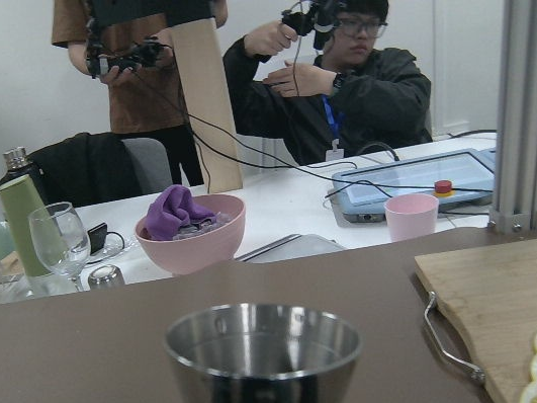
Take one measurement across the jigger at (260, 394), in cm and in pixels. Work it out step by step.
Real span ≈ 4.6 cm
Endpoints: (181, 394), (343, 394)
Span in pixels = 343 - 181 = 162 px
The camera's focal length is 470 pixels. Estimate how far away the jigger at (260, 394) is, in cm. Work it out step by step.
Distance from the camera = focal length · real span / span in pixels = 470 · 4.6 / 162 = 13.3 cm
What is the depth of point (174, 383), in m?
0.426
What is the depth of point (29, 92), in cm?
238.7
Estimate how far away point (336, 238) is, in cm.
83.4
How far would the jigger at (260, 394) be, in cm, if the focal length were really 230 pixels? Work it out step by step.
Distance from the camera = focal length · real span / span in pixels = 230 · 4.6 / 162 = 6.5 cm
